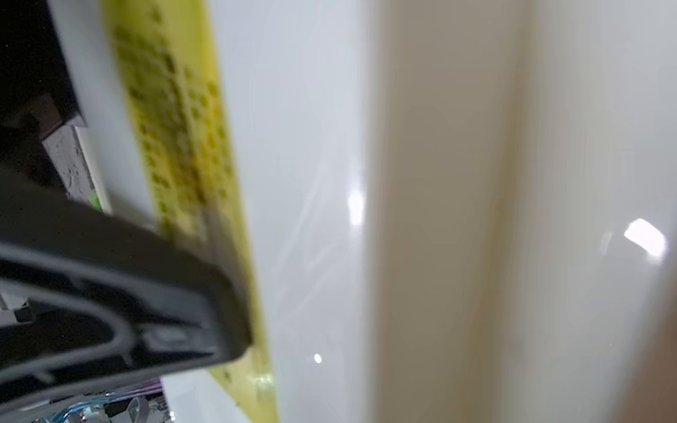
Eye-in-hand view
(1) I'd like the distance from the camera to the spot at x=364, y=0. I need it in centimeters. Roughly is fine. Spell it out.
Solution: five centimetres
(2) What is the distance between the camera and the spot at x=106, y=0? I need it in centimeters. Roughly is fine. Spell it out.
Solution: eight centimetres
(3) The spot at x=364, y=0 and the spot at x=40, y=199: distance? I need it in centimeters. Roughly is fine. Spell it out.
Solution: six centimetres
